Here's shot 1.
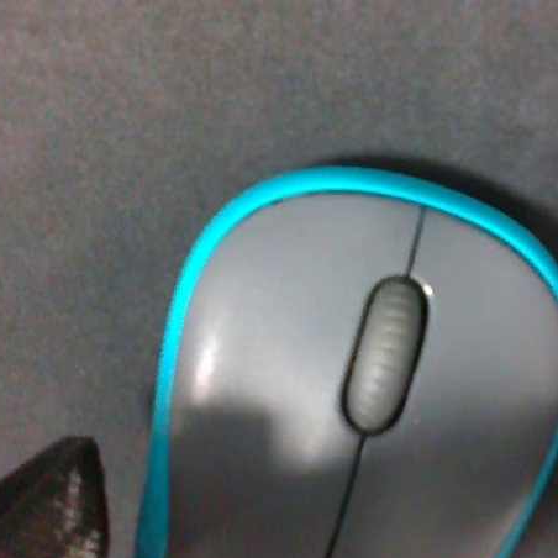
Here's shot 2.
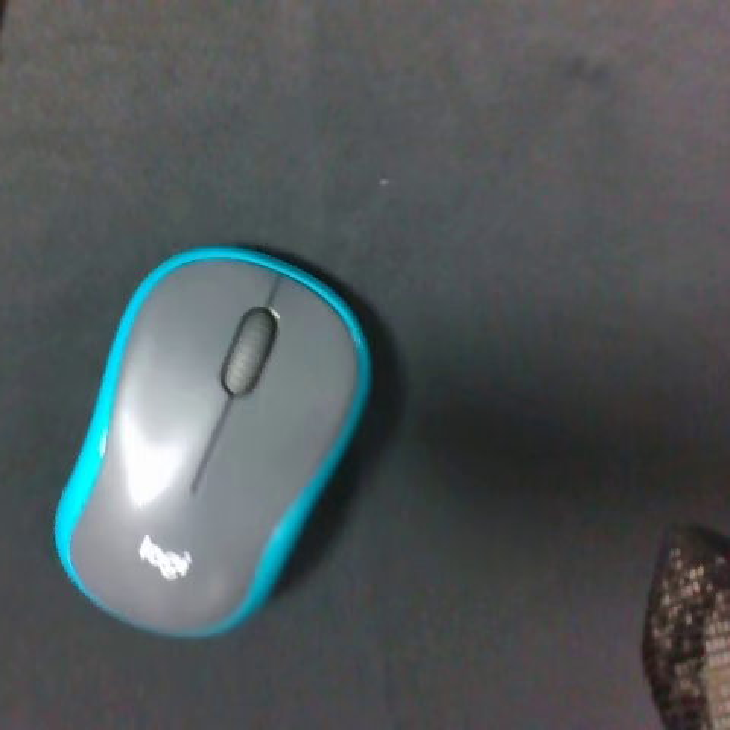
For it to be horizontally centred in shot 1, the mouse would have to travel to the left.
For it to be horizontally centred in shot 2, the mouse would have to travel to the right.
